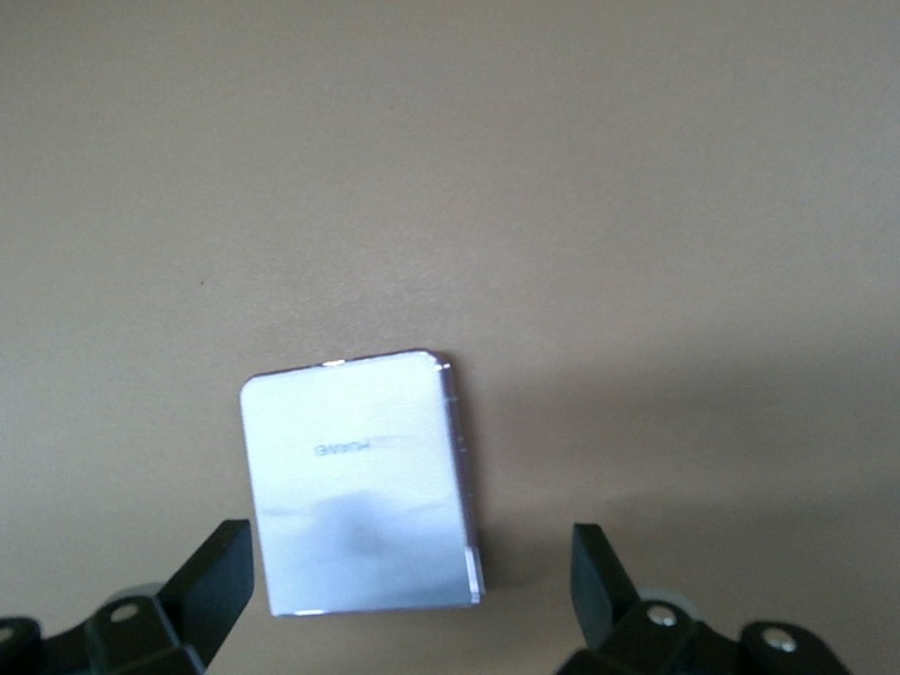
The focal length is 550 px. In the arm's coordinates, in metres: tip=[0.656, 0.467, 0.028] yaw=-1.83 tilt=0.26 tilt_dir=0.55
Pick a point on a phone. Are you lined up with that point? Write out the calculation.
Phone: pixel (357, 450)
Spot straight below the gripper: (431, 521)
Error right in the image: about -0.025 m
Error up in the image: about 0.023 m
Image right, in the arm's axes = (cos(yaw), sin(yaw)) = (cos(-1.83), sin(-1.83)) = (-0.256, -0.967)
Image up, in the arm's axes = (-sin(yaw), cos(yaw)) = (0.967, -0.256)
Move = error right * image right + error up * image up = -0.025 * (-0.256, -0.967) + 0.023 * (0.967, -0.256) = (0.029, 0.018) m
Goal = tip + move = (0.656, 0.467) + (0.029, 0.018) = (0.685, 0.485) m
Length of the move = sqrt(0.029^2 + 0.018^2) = 0.034 m
Lined up (within 0.02 m)? 0.034 >= 0.02, so no
